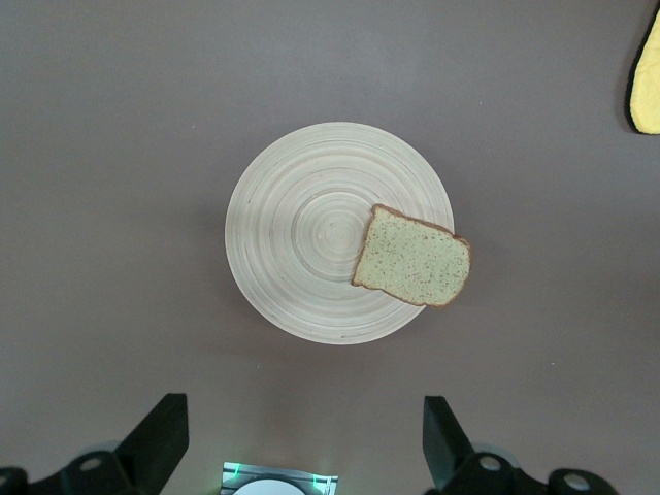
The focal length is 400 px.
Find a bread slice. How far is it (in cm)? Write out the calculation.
Position in the image: (414, 260)
Endpoints: (364, 243), (466, 277)
Span in the image = √((466 − 364)² + (277 − 243)²) = 108 px
True span ≈ 13.8 cm
Distance = focal length × true span ÷ span in the image = 400 × 13.8 ÷ 108 = 51.1 cm
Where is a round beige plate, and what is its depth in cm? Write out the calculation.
Position in the image: (301, 203)
Endpoints: (294, 334), (376, 128)
Span in the image = √((376 − 294)² + (334 − 128)²) = 222 px
True span ≈ 30.1 cm
Distance = focal length × true span ÷ span in the image = 400 × 30.1 ÷ 222 = 54.2 cm
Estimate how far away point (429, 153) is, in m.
0.533
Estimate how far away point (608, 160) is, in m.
0.531
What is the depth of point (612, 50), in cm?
49.5
